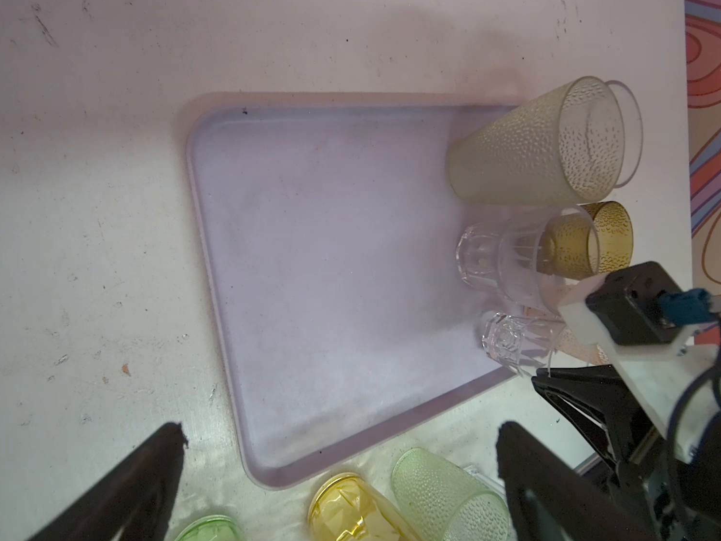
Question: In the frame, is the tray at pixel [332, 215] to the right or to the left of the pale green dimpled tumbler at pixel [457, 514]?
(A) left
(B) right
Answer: (A)

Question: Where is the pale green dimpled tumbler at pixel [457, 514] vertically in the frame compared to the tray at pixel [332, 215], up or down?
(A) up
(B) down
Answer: (B)

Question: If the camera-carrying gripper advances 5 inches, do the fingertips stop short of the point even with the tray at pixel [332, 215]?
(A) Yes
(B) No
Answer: (A)

